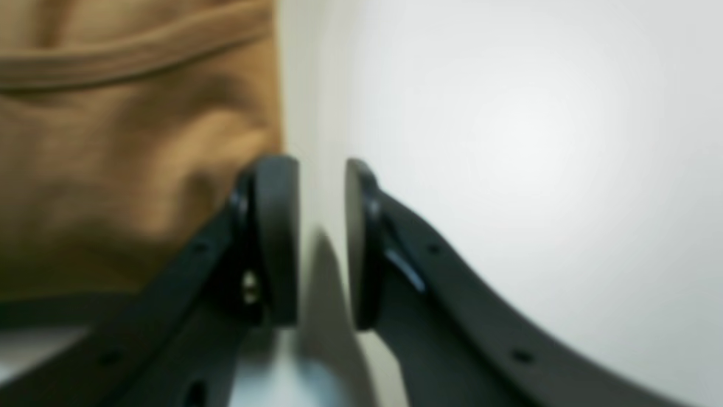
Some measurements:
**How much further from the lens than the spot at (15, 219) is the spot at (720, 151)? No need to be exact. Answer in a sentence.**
The spot at (720, 151) sits 3 centimeters further back.

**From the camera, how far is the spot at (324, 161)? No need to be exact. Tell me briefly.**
Close to 14 centimeters.

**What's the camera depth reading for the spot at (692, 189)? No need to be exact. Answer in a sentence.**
It's 13 centimeters away.

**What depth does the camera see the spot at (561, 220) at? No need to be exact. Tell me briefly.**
Looks like 13 centimeters.

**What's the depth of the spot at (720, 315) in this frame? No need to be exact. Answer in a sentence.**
It's about 12 centimeters away.

